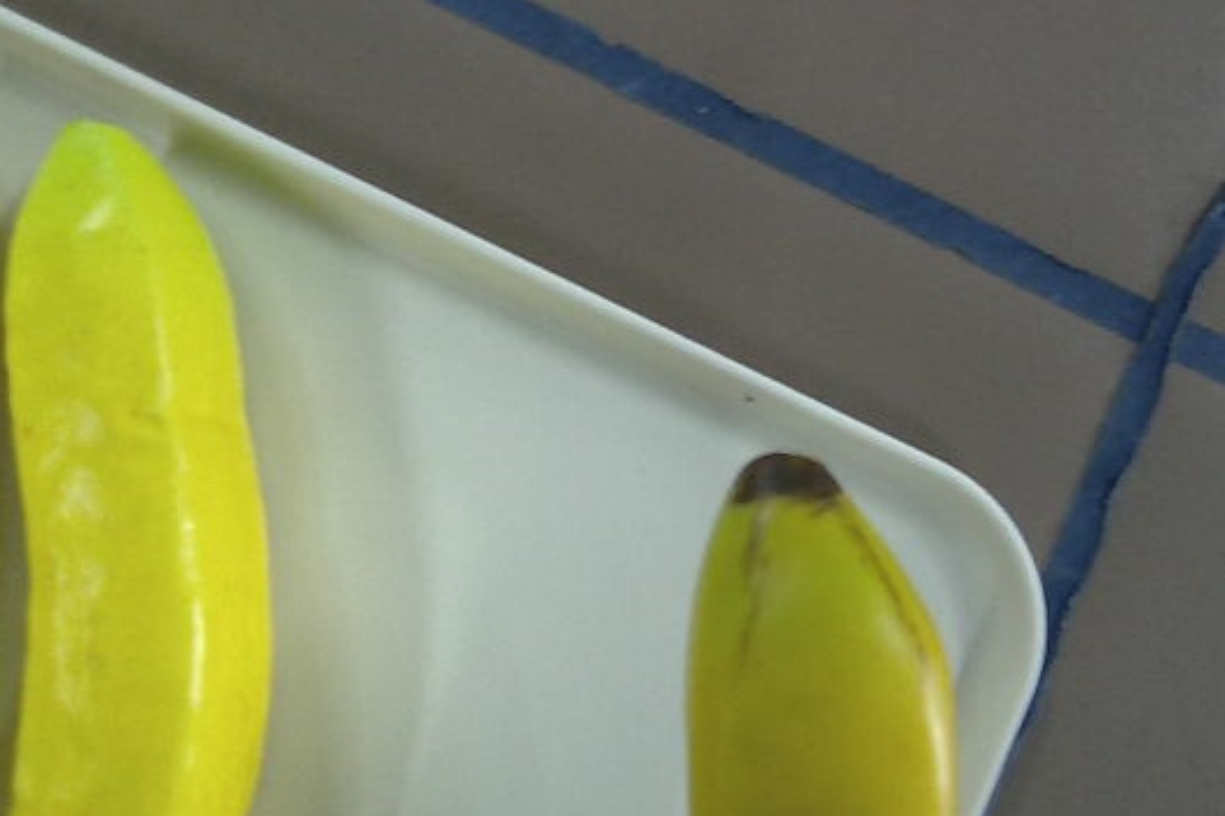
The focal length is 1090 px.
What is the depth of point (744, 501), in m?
0.139
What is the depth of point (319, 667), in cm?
21.4
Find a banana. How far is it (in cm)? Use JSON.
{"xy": [819, 679], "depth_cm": 11.7}
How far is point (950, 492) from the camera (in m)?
0.220
